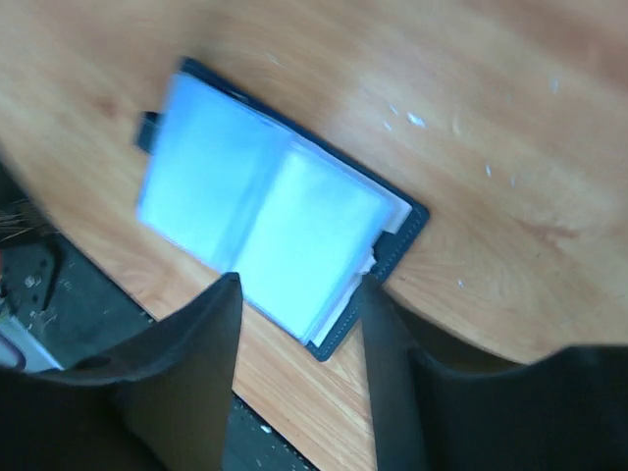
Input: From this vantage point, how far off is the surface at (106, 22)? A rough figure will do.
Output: 25 cm
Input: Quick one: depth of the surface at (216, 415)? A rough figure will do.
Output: 10 cm
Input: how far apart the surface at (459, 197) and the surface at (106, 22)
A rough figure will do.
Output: 23 cm
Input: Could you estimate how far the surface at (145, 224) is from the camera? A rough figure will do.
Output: 28 cm
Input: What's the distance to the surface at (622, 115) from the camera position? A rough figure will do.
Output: 16 cm
